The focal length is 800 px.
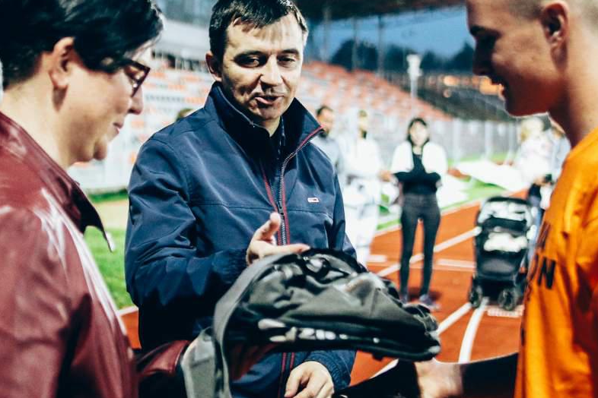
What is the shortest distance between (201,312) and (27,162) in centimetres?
85

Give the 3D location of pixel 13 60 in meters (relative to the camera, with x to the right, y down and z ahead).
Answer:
(-0.48, -0.23, 1.32)

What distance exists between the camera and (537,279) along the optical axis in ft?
4.53

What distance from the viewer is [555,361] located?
1.32 metres

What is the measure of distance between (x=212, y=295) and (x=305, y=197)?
52cm

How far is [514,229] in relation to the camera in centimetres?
876

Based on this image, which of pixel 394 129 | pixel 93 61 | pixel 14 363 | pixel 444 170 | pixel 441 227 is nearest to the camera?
pixel 14 363

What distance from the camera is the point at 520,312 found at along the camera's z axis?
8906 millimetres

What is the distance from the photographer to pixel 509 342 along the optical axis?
7.65m

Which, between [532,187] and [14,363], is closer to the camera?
[14,363]

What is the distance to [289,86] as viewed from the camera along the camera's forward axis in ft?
7.70

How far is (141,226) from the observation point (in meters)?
2.11

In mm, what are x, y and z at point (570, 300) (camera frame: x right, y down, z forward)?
(429, 161, 1288)

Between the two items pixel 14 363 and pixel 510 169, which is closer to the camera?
pixel 14 363

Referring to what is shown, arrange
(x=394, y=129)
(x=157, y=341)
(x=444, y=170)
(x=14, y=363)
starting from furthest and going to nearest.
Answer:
1. (x=394, y=129)
2. (x=444, y=170)
3. (x=157, y=341)
4. (x=14, y=363)

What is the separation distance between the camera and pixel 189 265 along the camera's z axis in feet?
6.45

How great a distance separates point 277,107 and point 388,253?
11.0m

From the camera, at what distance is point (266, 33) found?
229 cm

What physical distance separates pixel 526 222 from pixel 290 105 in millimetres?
6888

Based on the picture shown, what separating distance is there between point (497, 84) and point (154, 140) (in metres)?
1.09

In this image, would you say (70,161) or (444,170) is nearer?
(70,161)

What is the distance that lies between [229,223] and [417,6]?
45.1 m

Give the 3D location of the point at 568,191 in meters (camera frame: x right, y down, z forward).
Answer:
(0.44, -0.01, 1.33)
